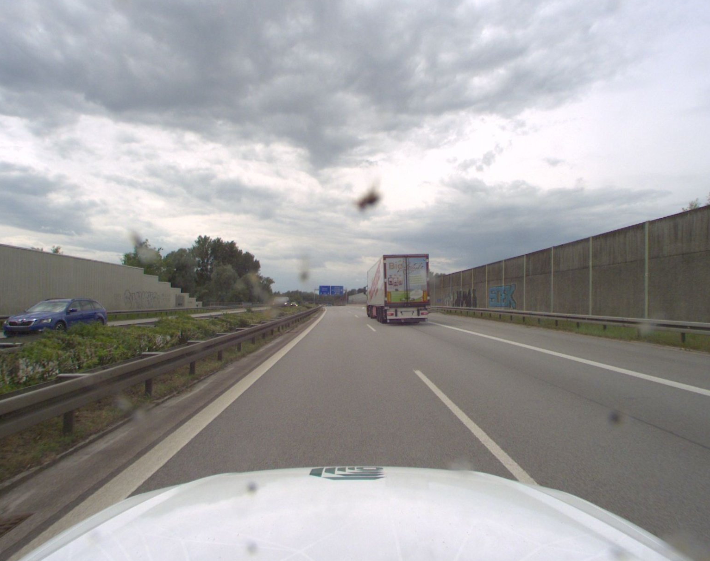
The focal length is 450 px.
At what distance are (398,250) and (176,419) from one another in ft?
65.2

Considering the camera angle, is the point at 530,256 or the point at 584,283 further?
the point at 530,256

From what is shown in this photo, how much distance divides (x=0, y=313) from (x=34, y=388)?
25210mm

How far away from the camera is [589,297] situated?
70.1 feet

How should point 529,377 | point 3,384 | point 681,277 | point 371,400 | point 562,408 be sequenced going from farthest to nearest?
point 681,277 → point 529,377 → point 371,400 → point 562,408 → point 3,384

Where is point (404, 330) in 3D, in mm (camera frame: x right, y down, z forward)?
(2295, 2352, 21380)

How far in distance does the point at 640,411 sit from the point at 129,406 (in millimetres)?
6741

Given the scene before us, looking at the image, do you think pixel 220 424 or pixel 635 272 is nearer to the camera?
pixel 220 424

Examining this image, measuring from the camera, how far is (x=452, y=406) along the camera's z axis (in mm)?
6246

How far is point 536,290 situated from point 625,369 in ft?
63.7

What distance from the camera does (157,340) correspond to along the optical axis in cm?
846

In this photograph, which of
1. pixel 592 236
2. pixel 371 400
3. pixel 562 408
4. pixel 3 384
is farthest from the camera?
pixel 592 236

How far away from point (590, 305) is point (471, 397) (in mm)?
17192

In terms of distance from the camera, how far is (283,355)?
40.6 feet

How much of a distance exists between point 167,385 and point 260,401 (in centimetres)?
199

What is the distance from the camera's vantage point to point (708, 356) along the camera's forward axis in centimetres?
1061

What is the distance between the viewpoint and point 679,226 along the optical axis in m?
15.6

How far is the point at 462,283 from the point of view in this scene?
4477cm

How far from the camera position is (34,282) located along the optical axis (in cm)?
2665

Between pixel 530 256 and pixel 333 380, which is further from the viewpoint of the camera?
pixel 530 256

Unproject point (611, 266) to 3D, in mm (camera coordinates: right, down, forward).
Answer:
(10951, -563, 19656)

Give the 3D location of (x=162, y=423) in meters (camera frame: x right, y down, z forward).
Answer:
(-2.49, 1.82, 5.66)

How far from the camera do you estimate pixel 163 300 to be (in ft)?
156
